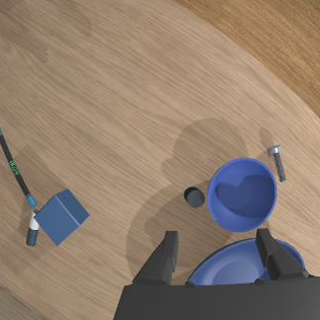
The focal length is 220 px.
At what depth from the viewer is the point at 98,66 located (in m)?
0.26

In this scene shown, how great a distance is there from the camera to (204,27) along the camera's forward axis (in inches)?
10.35

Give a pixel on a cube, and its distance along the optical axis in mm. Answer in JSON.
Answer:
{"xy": [61, 216], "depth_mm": 222}

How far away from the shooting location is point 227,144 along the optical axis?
26.8cm

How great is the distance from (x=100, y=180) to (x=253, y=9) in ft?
3.92

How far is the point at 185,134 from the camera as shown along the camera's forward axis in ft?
0.87

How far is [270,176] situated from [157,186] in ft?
0.46

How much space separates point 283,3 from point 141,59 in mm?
1255

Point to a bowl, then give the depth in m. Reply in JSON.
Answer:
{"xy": [241, 195], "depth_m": 0.266}

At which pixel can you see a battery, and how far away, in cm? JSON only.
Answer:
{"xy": [32, 230], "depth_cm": 25.1}

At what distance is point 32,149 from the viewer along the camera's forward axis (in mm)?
262

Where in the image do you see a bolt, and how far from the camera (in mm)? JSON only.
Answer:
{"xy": [278, 162], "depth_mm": 258}

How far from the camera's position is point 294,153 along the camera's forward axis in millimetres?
271

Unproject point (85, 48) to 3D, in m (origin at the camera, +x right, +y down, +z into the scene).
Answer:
(-0.106, -0.148, 0.260)

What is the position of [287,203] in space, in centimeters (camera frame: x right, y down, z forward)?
(18.0, 6.2, 27.2)

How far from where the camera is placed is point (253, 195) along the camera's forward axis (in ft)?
0.87

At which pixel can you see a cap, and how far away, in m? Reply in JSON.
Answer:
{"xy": [194, 196], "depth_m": 0.242}

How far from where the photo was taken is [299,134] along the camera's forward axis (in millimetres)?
270

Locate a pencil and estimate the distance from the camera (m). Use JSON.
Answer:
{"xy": [13, 165], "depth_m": 0.254}

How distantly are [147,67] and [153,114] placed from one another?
0.203 feet
